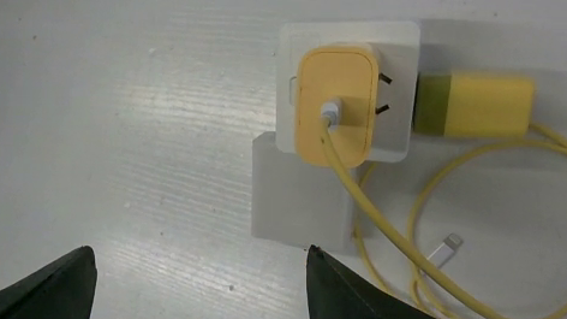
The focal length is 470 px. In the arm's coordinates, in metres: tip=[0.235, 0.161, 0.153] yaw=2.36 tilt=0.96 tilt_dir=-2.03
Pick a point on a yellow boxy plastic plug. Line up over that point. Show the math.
Yellow boxy plastic plug: pixel (334, 72)
Going straight down, the gripper lands at: (299, 235)
Error right in the picture ≈ 0.037 m
Error up in the picture ≈ 0.062 m
Picture right, in the arm's axes = (cos(yaw), sin(yaw)) = (cos(2.36), sin(2.36)) = (-0.710, 0.704)
Picture up, in the arm's axes = (-sin(yaw), cos(yaw)) = (-0.704, -0.710)
Move = error right × picture right + error up × picture up = 0.037 × (-0.710, 0.704) + 0.062 × (-0.704, -0.710) = (-0.070, -0.018) m
Goal = tip + move = (0.235, 0.161) + (-0.070, -0.018) = (0.165, 0.143) m
Length of the move = √((-0.070)² + (-0.018)²) = 0.072 m
Lined up before moving (within 0.02 m)? 0.072 ≥ 0.02, so no
